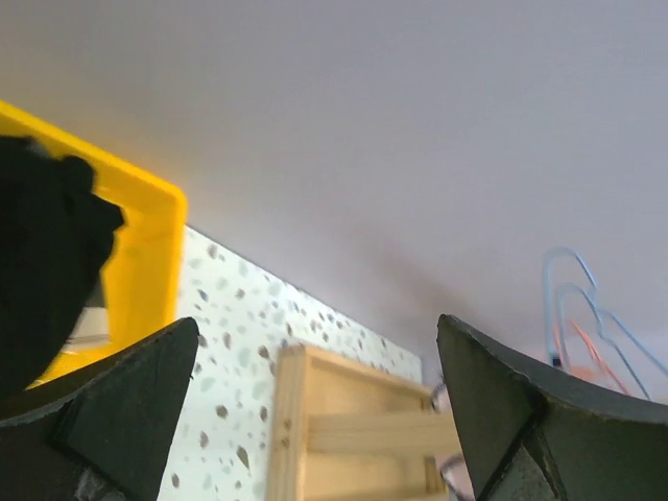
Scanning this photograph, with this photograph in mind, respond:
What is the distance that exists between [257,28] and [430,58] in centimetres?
12.9

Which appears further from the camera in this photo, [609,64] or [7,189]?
[609,64]

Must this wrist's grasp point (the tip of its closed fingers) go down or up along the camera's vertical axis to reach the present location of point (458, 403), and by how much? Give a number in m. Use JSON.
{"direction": "down", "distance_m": 0.021}

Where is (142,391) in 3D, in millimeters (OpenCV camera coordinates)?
(-51, 35, 104)

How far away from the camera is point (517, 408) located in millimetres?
86

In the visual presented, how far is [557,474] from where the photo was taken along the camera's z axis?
0.071 metres

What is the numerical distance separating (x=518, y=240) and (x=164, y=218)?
0.440 m

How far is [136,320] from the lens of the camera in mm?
403

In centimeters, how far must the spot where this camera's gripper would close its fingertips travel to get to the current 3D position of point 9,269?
23.9

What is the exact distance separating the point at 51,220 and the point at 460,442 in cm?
30.9

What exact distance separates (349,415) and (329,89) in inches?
15.46

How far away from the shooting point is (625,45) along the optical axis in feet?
0.974

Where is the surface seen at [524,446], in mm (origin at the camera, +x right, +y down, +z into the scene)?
(38, 40, 83)

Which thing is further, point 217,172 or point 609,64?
point 217,172

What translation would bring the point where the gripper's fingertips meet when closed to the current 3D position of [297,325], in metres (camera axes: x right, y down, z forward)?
(-0.062, 0.092, 0.517)

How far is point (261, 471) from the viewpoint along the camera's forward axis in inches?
20.84

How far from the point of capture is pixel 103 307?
385 millimetres

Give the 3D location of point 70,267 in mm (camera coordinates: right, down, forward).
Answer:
(-203, 10, 302)

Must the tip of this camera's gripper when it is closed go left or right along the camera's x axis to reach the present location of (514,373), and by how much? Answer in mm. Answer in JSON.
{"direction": "right", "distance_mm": 47}

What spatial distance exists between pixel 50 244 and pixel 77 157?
101 millimetres

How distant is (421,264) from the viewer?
608mm

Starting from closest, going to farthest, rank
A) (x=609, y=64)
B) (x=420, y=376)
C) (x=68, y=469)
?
1. (x=68, y=469)
2. (x=609, y=64)
3. (x=420, y=376)

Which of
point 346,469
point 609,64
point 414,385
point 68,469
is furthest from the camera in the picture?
point 414,385

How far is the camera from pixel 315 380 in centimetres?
66.2

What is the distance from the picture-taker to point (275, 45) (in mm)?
298

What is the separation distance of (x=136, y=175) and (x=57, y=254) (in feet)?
0.423

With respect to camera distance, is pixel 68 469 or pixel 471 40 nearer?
pixel 68 469
